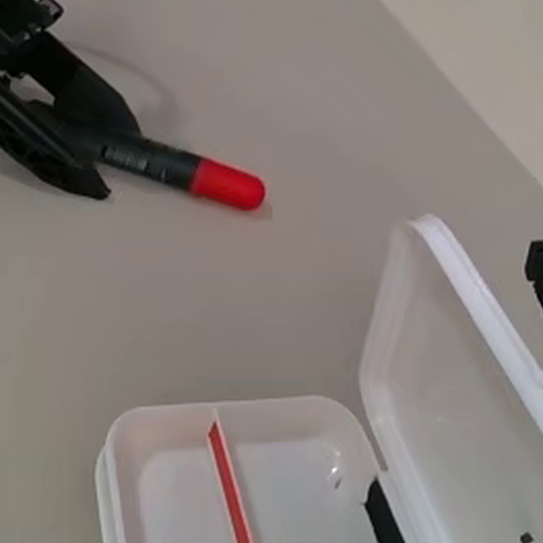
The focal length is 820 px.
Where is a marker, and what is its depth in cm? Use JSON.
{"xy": [153, 160], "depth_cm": 38.3}
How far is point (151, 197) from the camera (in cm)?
37.5
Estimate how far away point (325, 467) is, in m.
0.271
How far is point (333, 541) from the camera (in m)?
0.250
